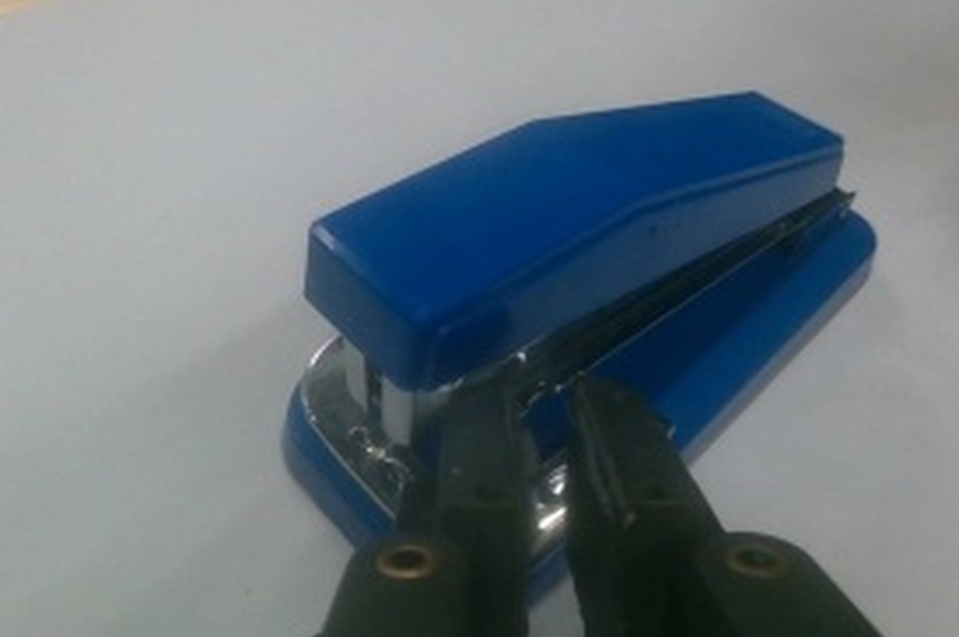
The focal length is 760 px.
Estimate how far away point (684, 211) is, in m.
0.104
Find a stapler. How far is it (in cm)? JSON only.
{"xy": [631, 246], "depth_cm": 10.5}
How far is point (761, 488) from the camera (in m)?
0.141
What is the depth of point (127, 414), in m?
0.144
